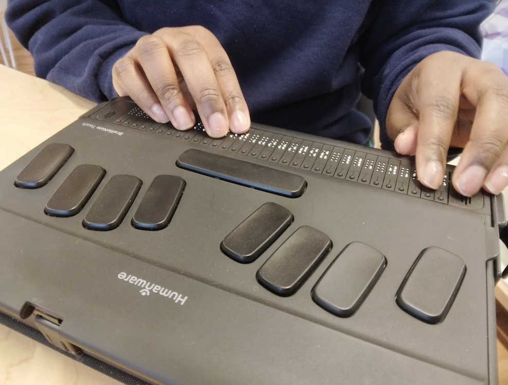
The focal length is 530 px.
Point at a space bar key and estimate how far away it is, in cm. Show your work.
Position in the image: (243, 172)
Opposite edges: (179, 157), (305, 188)
Size in the image = sqrt((305 - 179)^2 + (188 - 157)^2) = 130 px
Real size: about 7.3 cm
Depth = focal length * real size / size in the image = 530 * 7.3 / 130 = 29.8 cm
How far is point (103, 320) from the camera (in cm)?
23.7
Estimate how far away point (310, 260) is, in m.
0.253
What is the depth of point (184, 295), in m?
0.244
